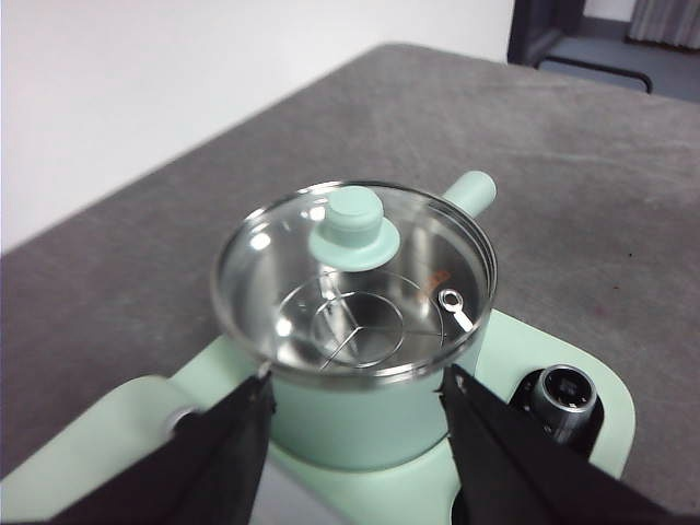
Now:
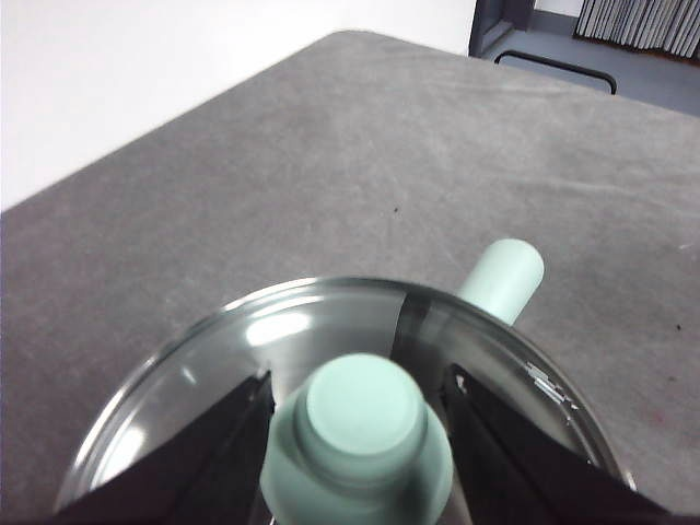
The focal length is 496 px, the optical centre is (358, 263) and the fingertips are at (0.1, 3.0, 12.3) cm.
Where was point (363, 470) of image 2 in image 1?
[350, 222]
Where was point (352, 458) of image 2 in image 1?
[346, 216]
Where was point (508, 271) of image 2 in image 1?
[471, 188]
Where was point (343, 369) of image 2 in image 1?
[347, 190]
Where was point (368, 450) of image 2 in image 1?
[353, 214]
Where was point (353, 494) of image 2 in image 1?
[347, 245]
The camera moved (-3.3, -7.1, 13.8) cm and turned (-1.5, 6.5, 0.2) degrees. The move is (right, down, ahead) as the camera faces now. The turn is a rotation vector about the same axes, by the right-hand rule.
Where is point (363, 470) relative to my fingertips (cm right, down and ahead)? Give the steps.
Match in image 1: (350, 222)
Lens distortion: small
With the camera's turn undone = (350, 222) rotated by (1.5, -6.5, -0.2) degrees = (293, 209)
Parallax in y = 209 − 470 = -261 px
Pixels from centre = 209 − 263 = -54 px
Depth = (focal length × move down − pixels from centre × move ahead) / parallax = (496 × (-7.1) − (-54) × 13.8) / (-261) = (-3521.6 − (-745.2)) / (-261) = -2776.4 / (-261) = 10.6 cm
Right of the camera = (x − centre x) × depth / focal length = (363 − 358) × 10.6 / 496 = 0.1 cm
Down from the camera = (y − centre y) × depth / focal length = (470 − 263) × 10.6 / 496 = 4.4 cm
Offset = (right, down, depth) − fingertips = (0.1, 4.4, 10.6) − (0.1, 3.0, 12.3) = (0.0, 1.4, -1.7) cm
Between the fingers? yes
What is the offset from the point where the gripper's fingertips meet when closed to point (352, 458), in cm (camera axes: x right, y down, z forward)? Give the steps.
Match in image 1: (346, 216)
Lens distortion: small
With the camera's turn undone = (346, 216) rotated by (1.5, -6.5, -0.2) degrees = (289, 202)
Parallax in y = 202 − 458 = -256 px
Pixels from centre = 202 − 263 = -61 px
Depth = (focal length × move down − pixels from centre × move ahead) / parallax = (496 × (-7.1) − (-61) × 13.8) / (-256) = (-3521.6 − (-841.8)) / (-256) = -2679.8 / (-256) = 10.5 cm
Right of the camera = (x − centre x) × depth / focal length = (352 − 358) × 10.5 / 496 = -0.1 cm
Down from the camera = (y − centre y) × depth / focal length = (458 − 263) × 10.5 / 496 = 4.1 cm
Offset = (right, down, depth) − fingertips = (-0.1, 4.1, 10.5) − (0.1, 3.0, 12.3) = (-0.2, 1.1, -1.8) cm
Between the fingers? yes
